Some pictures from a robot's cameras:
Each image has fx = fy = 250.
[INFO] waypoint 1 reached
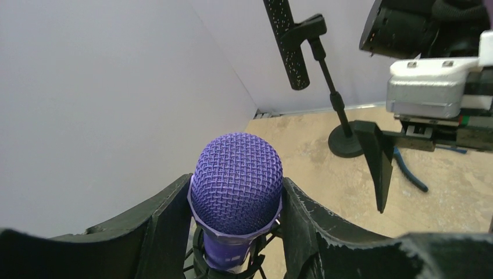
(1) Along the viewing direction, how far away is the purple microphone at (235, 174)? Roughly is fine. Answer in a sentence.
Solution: I'd say 114 millimeters.
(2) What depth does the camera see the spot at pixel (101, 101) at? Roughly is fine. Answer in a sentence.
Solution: It's 521 millimeters away.
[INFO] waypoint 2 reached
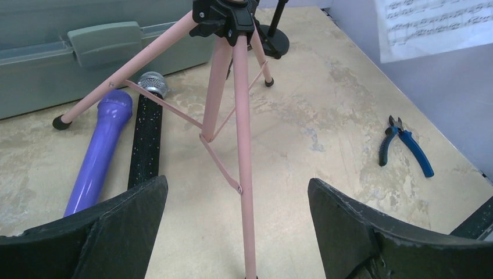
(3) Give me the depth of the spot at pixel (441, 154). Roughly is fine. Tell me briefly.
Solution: Around 570 millimeters.
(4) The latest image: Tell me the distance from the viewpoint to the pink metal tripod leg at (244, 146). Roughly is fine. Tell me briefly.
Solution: About 250 millimeters from the camera.
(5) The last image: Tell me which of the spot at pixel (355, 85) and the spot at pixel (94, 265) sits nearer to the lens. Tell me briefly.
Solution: the spot at pixel (94, 265)
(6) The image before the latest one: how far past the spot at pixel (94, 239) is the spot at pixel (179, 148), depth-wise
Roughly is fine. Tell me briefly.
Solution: By about 612 millimeters.
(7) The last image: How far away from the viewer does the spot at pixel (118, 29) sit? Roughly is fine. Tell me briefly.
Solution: About 340 millimeters.
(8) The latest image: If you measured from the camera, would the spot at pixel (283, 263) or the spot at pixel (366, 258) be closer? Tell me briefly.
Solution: Looks like the spot at pixel (366, 258).
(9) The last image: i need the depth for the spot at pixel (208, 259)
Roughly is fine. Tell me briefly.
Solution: Around 336 millimeters.
